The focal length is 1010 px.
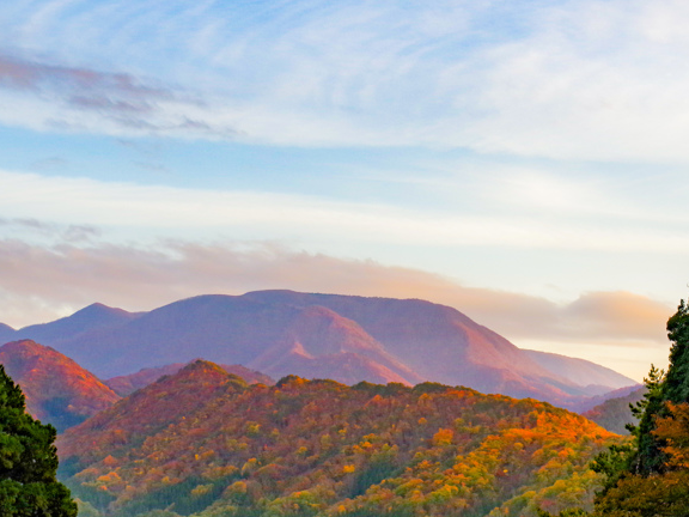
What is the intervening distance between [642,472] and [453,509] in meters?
47.3

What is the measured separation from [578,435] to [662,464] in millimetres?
53485

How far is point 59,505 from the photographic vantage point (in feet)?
75.9

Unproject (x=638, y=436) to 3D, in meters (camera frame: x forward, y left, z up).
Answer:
(28.51, -8.38, -5.07)

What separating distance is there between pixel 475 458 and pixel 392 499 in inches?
275

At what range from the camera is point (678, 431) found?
23.6 metres

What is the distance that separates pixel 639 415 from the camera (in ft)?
101

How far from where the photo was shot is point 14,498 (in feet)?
73.1

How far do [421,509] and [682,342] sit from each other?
1883 inches

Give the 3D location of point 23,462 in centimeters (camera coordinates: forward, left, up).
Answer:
(2308, 715, -455)

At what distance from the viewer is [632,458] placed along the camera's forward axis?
94.1ft

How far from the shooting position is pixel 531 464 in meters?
75.1

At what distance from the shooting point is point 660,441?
26.8m

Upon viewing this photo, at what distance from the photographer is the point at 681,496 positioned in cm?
2303

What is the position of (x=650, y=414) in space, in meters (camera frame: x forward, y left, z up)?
(27.67, -8.47, -4.33)

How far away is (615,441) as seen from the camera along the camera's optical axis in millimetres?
57815
